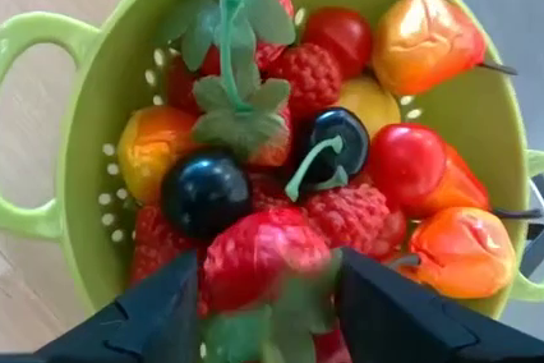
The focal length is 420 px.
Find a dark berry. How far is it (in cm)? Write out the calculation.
Position in the image: (204, 193)
Opposite edges: (166, 218), (242, 168)
Size in the image = √((242 − 166)² + (218 − 168)²) = 91 px
Physical size ≈ 2.4 cm
Distance from the camera = focal length × physical size ÷ size in the image = 420 × 2.4 ÷ 91 = 11.1 cm
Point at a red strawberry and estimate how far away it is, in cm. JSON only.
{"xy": [263, 260], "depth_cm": 9.8}
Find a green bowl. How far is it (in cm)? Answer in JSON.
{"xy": [84, 137], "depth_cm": 11.2}
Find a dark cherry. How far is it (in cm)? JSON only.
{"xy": [337, 137], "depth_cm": 11.8}
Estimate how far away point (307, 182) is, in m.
0.119
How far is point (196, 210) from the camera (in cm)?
10.9
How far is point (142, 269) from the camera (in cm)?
12.1
